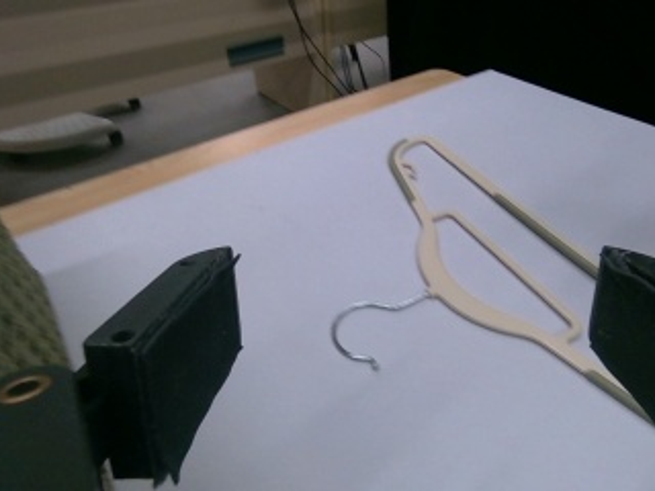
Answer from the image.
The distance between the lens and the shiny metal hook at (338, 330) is 29.5 cm.
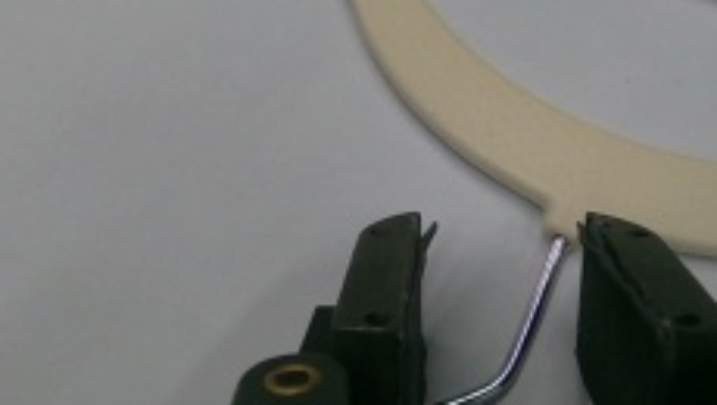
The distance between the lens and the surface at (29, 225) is 12.7 cm.
